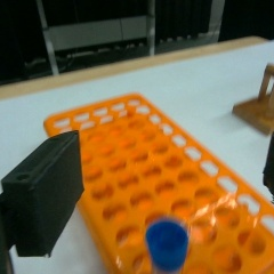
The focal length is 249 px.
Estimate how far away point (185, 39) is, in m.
2.630
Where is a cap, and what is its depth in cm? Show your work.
Position in the image: (167, 243)
Endpoints: (146, 245), (189, 245)
Apparent size = 189 − 146 = 43 px
True size ≈ 1.5 cm
Depth = focal length × true size / apparent size = 249 × 1.5 / 43 = 8.7 cm
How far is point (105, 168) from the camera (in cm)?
21.6
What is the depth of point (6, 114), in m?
0.366
